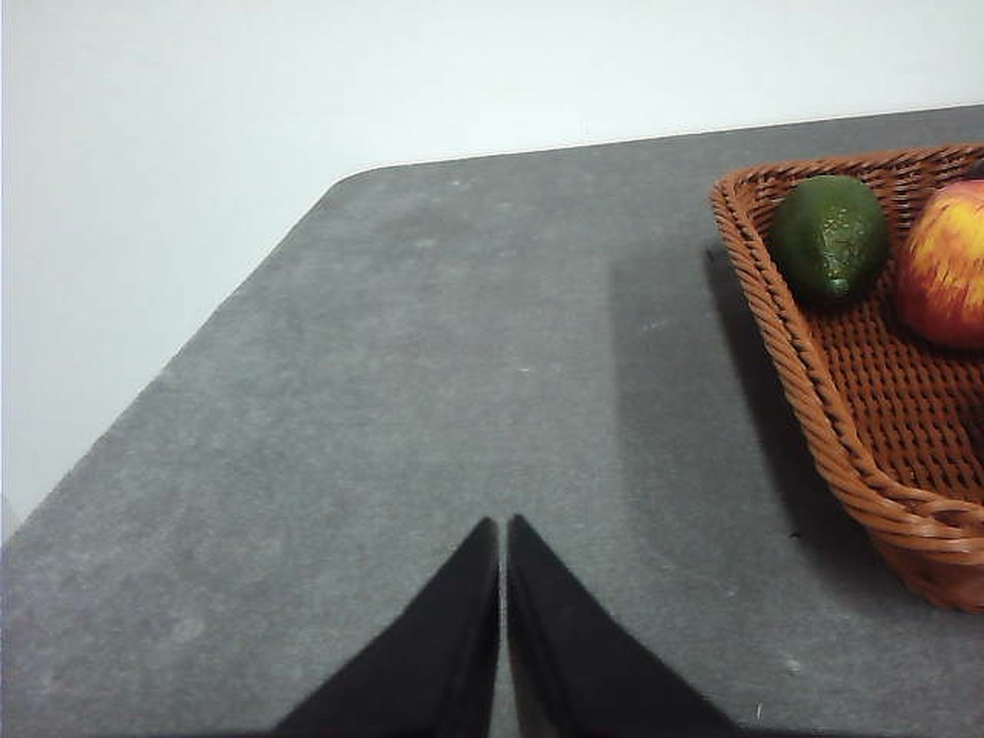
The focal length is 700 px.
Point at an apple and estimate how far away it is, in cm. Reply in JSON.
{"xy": [946, 262], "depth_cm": 29.2}
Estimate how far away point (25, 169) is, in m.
0.76
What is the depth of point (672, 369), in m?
0.36
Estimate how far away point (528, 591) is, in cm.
9.5
